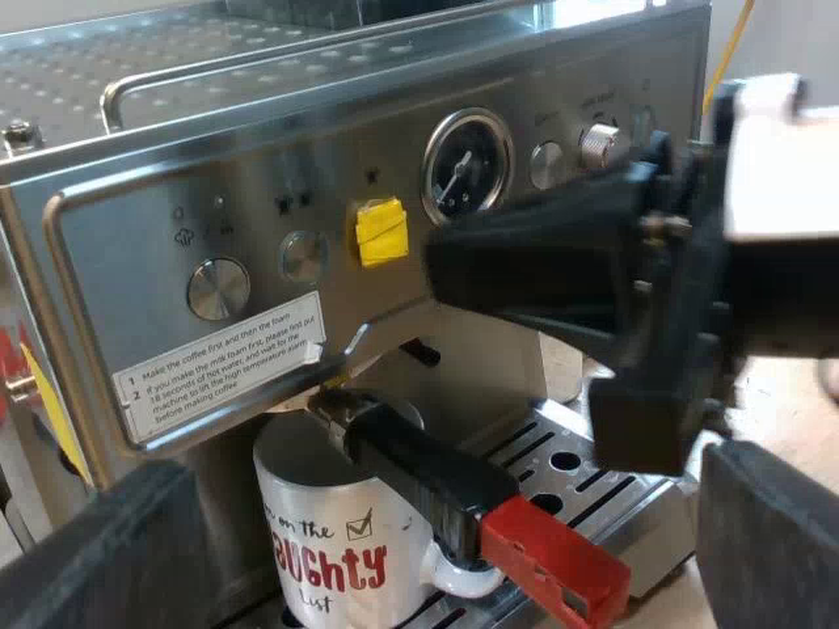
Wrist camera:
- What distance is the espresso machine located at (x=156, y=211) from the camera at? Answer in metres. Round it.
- 0.22 metres, roughly.
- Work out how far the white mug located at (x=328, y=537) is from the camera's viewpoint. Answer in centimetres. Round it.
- Around 36 centimetres.
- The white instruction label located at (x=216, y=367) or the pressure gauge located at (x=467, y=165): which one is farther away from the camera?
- I'd go with the pressure gauge.
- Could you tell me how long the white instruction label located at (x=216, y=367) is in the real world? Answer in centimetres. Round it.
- Around 7 centimetres long.
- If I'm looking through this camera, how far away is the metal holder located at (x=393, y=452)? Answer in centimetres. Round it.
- Estimated at 29 centimetres.
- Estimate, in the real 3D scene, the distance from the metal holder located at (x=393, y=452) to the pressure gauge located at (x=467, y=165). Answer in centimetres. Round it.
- approx 11 centimetres
